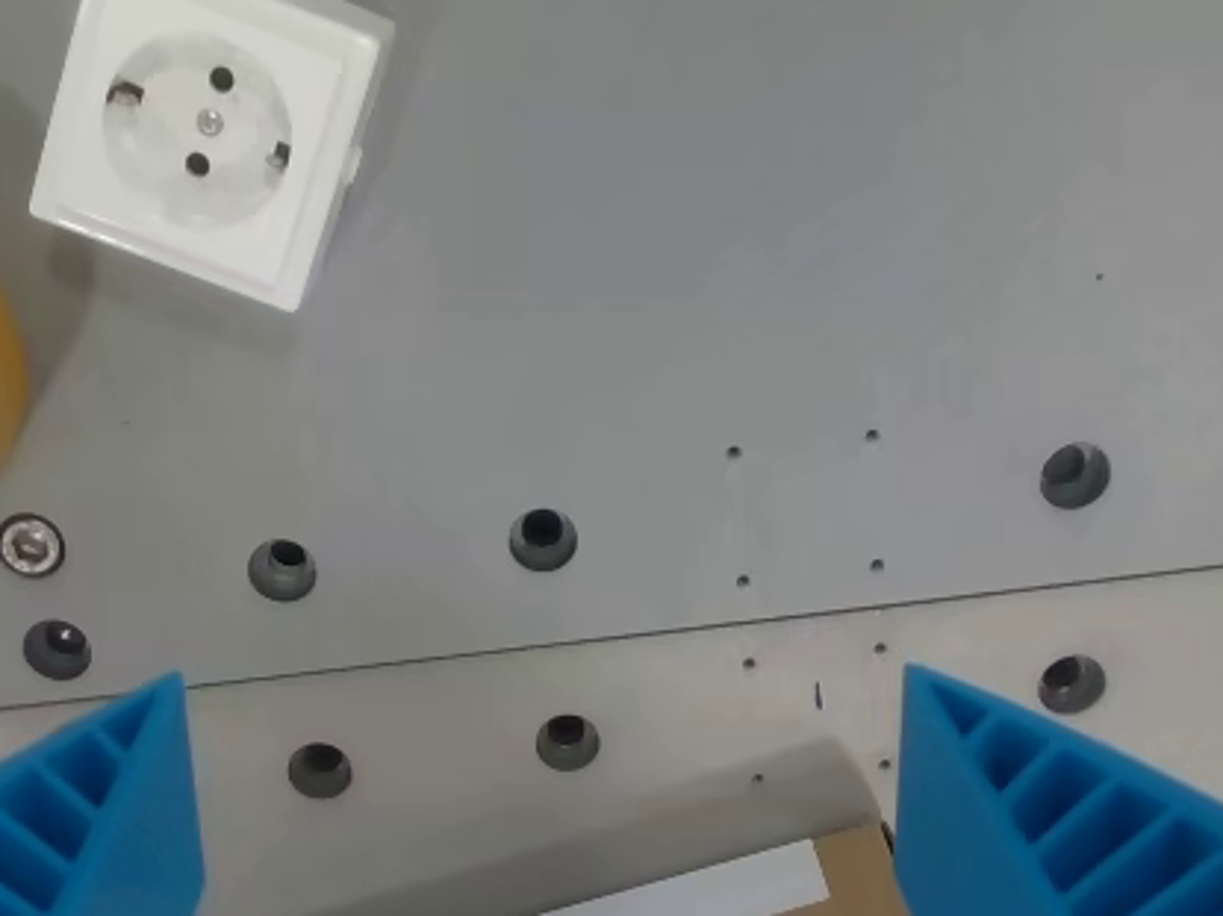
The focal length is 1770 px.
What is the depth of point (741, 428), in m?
0.464
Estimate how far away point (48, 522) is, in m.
0.472
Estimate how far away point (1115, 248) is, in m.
0.446
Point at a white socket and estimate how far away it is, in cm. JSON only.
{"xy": [213, 104], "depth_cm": 39.8}
